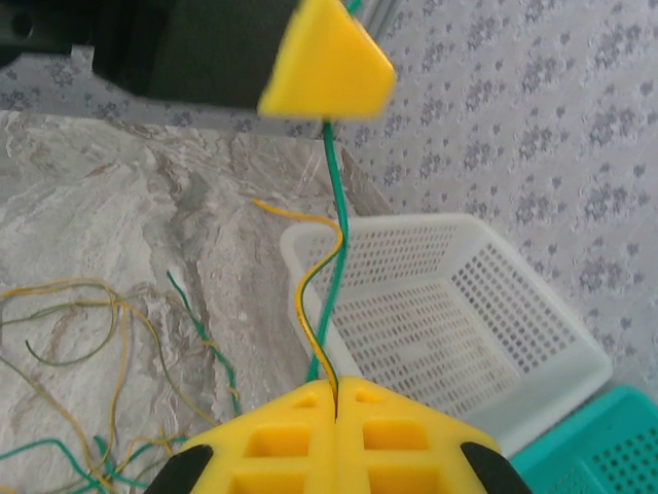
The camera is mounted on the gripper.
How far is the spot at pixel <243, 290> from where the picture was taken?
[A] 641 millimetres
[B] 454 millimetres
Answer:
B
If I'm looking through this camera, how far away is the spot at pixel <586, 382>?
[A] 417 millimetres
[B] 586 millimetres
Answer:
A
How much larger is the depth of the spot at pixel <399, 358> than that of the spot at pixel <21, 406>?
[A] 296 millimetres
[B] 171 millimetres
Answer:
B
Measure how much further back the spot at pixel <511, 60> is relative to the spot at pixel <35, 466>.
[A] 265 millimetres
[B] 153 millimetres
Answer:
A
